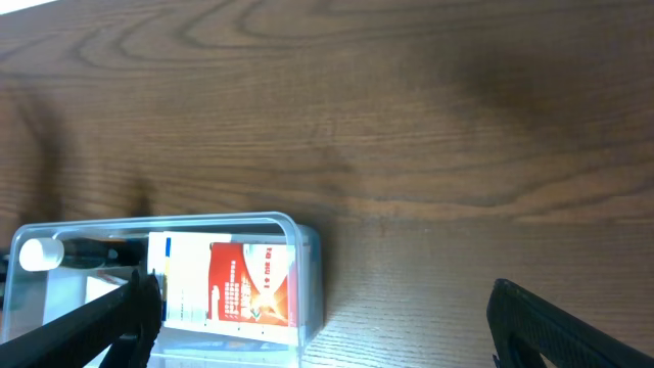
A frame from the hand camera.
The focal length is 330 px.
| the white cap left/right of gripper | left |
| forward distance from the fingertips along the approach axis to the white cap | 6.9 inches |
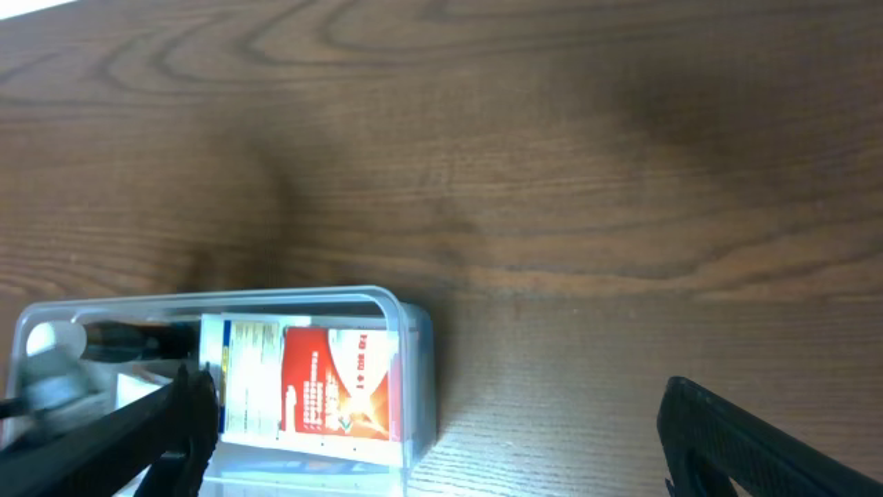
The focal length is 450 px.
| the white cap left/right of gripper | left |
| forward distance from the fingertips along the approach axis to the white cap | 6.9 inches |
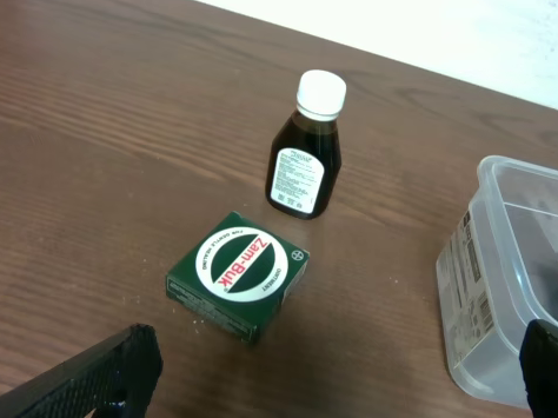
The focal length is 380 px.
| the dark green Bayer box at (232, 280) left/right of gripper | left |
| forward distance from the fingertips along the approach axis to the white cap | 7.0 inches |
